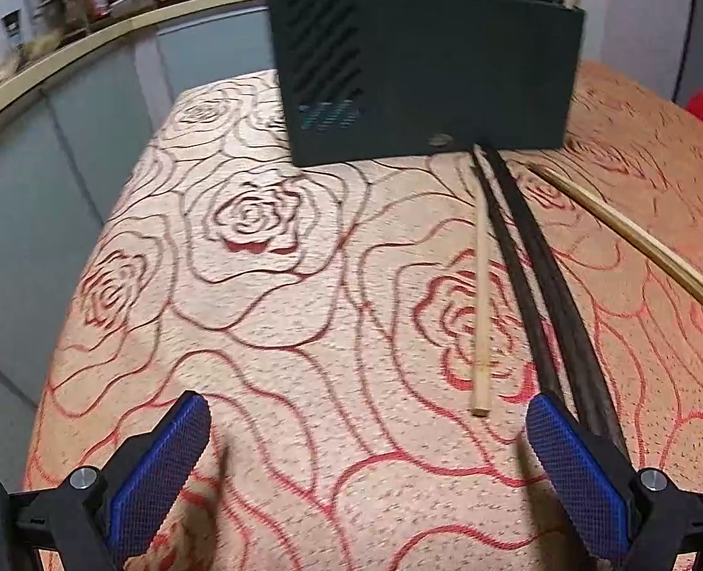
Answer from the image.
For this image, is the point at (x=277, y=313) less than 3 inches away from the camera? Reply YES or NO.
NO

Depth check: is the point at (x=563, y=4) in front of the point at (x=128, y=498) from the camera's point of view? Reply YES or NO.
NO

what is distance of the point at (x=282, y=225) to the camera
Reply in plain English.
8.6 inches or so.

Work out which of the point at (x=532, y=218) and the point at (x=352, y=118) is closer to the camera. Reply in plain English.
Pretty sure it's the point at (x=532, y=218).

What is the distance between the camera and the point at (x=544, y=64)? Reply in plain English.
Maybe 8.5 inches.

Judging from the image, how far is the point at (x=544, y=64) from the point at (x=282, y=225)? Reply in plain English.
Roughly 8.0 inches in a straight line.

